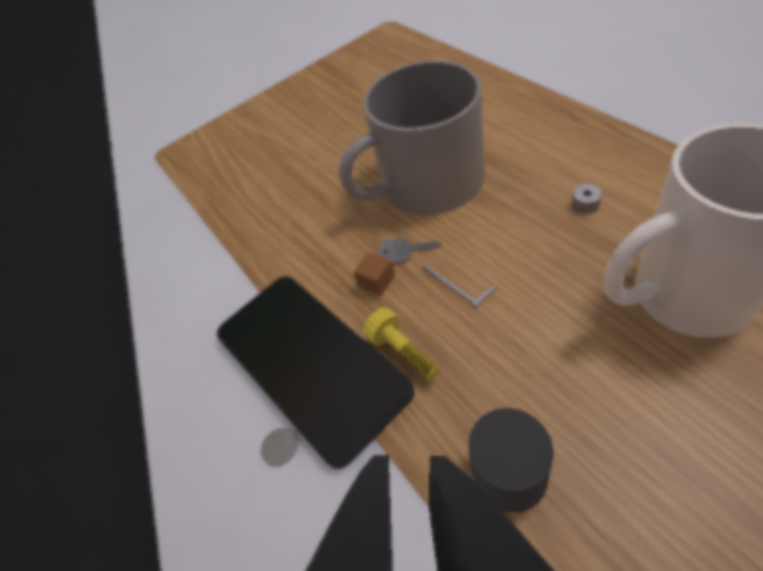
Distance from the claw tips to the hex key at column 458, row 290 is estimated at 24.3cm.
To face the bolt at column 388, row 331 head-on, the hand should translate 0.4cm left and 0.8cm up.
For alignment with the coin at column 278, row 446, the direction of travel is left.
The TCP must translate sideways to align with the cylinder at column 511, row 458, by 5.5cm right.
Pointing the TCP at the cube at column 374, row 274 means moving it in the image up.
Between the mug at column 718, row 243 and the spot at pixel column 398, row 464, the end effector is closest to the spot at pixel column 398, row 464.
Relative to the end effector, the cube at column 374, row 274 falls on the left.
